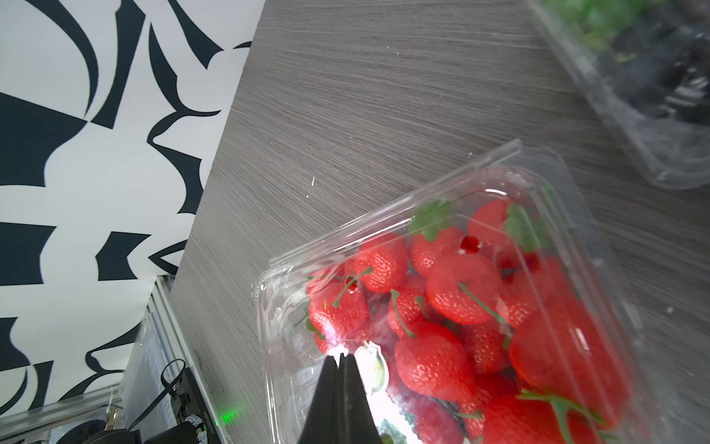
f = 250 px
Depth estimate for the surface at (476, 67), please. I need it in centimeters.
Answer: 19.4
Depth reading at the surface at (297, 111)? I need it in centimeters.
Answer: 31.8
Please tell me whether the surface at (628, 302) or the surface at (265, 107) is farther from the camera.
Answer: surface at (265, 107)
Find the distance between the surface at (265, 107) and the surface at (476, 67). I need it in centimeters.
Answer: 27.8
Distance to the surface at (104, 323) exceeds distance to the surface at (309, 399) by how much? I need it in centimeters.
Answer: 26.3
Along the viewing direction, how far away is the surface at (187, 205)? I need it in centimeters.
Answer: 51.2
Measure the straight-line distance from the surface at (628, 302) to the surface at (187, 205). I need it in centimeters.
Answer: 61.0
